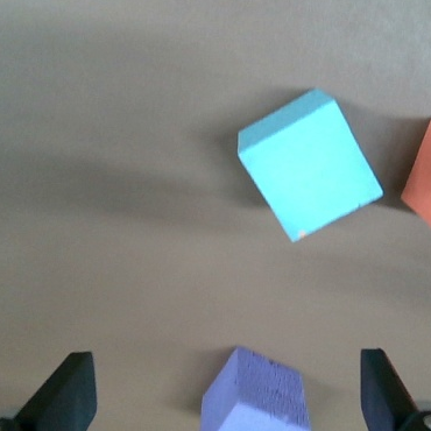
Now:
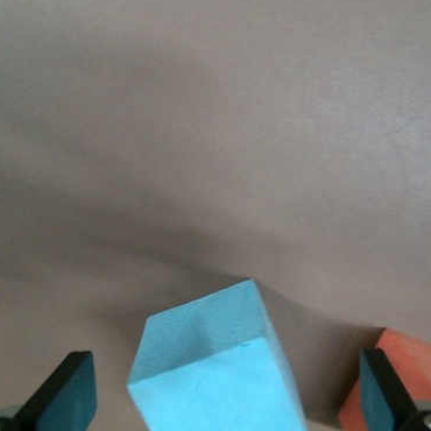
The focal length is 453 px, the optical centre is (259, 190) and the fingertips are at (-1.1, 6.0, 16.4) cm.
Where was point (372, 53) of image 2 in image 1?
out of view
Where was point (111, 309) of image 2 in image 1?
[210, 127]
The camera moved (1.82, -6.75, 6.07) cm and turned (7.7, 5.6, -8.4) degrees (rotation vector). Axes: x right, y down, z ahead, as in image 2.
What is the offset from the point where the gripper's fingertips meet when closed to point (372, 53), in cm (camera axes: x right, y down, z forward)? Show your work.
Same point in image 1: out of view, so can't triangulate
Depth by eye ≈ 21.4 cm
Right of the camera = (x − centre x) × depth ÷ focal length = (372 − 259) × 21.4 ÷ 453 = 5.3 cm
Down from the camera = (y − centre y) × depth ÷ focal length = (53 − 190) × 21.4 ÷ 453 = -6.5 cm
Offset = (right, down, depth) − fingertips = (5.3, -6.5, 21.4) − (-1.1, 6.0, 16.4) = (6.4, -12.5, 5.0) cm
Between the fingers? no
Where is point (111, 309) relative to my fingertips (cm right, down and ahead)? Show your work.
Same point in image 1: (210, 127)
Lens distortion: small
Without the rotation = (210, 127) rotated by (-7.7, -5.6, 8.4) degrees = (171, 178)
Disparity in y = 178 − 309 = -131 px
Pixels from centre = 178 − 190 = -12 px
Depth = (focal length × move down − pixels from centre × move ahead) ÷ disparity = (453 × (-6.75) − (-12) × 6.07) ÷ (-131) = (-3057.75 − (-72.84)) ÷ (-131) = -2984.91 ÷ (-131) = 22.8 cm
Right of the camera = (x − centre x) × depth ÷ focal length = (111 − 259) × 22.8 ÷ 453 = -7.4 cm
Down from the camera = (y − centre y) × depth ÷ focal length = (309 − 190) × 22.8 ÷ 453 = 6.0 cm
Offset = (right, down, depth) − fingertips = (-7.4, 6.0, 22.8) − (-1.1, 6.0, 16.4) = (-6.3, 0.0, 6.4) cm
Between the fingers? no
